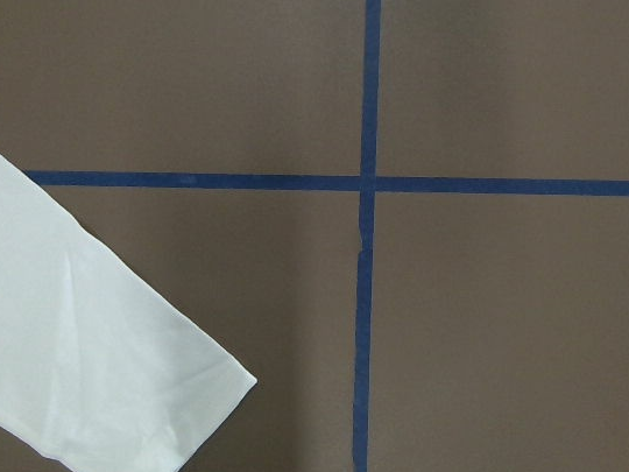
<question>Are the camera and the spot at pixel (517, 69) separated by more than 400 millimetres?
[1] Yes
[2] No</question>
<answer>[2] No</answer>
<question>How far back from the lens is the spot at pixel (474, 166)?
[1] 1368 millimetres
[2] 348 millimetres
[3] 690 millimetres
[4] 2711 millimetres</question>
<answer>[2] 348 millimetres</answer>
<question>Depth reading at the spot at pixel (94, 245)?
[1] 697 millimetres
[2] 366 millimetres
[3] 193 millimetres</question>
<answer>[2] 366 millimetres</answer>
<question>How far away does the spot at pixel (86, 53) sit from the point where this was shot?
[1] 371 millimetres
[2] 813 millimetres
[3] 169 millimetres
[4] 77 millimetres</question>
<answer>[1] 371 millimetres</answer>
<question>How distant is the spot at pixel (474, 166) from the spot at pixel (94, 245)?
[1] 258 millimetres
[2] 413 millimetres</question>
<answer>[1] 258 millimetres</answer>
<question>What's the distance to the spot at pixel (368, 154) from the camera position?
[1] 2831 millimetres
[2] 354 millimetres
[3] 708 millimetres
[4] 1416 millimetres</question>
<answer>[2] 354 millimetres</answer>
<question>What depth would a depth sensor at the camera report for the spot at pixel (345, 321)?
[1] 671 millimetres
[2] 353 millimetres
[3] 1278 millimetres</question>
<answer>[2] 353 millimetres</answer>
